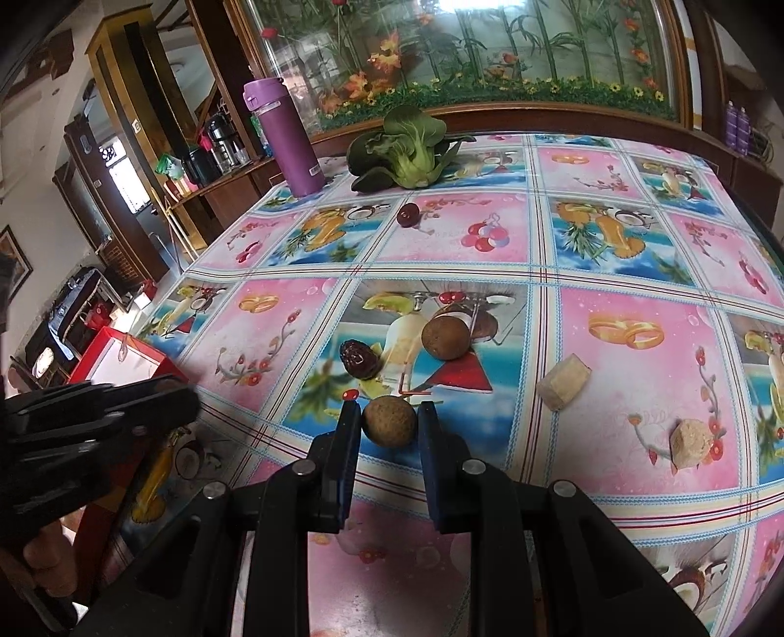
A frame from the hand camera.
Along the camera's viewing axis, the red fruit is 26.6 cm out.
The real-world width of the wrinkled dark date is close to 1.9 cm.
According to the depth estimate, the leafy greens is 29.3 cm from the camera.
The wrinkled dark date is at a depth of 16.2 cm.
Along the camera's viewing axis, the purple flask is 38.2 cm out.
